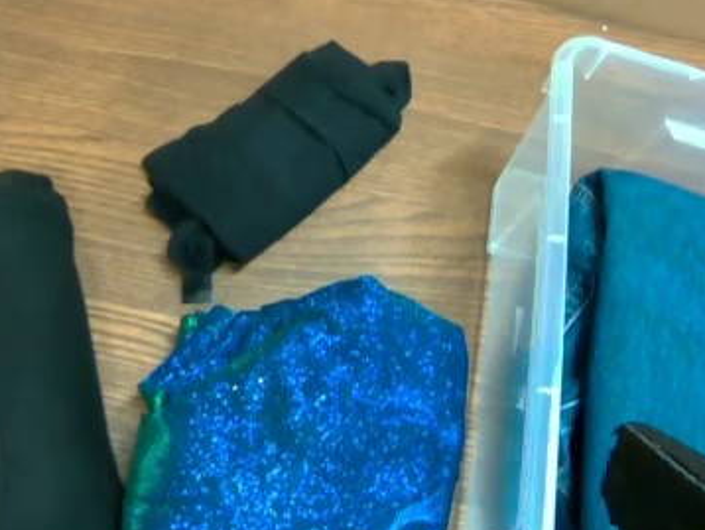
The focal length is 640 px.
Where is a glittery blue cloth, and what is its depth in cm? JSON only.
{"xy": [298, 456], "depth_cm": 31.7}
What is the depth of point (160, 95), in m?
0.494
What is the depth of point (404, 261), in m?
0.459
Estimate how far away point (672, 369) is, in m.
0.363
